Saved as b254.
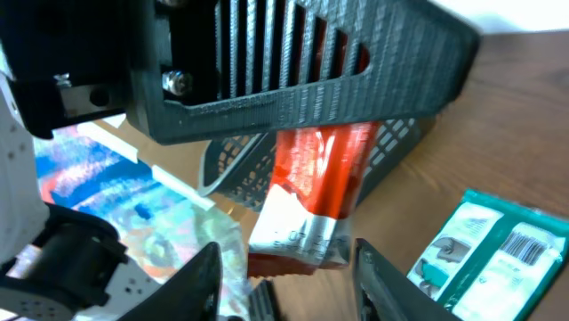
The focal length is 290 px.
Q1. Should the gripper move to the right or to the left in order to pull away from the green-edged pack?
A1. left

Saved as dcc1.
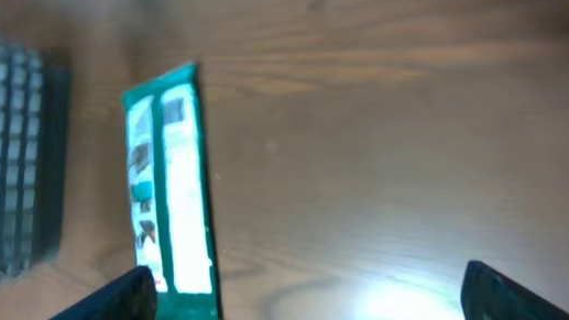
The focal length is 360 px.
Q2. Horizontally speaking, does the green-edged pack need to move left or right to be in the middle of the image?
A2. right

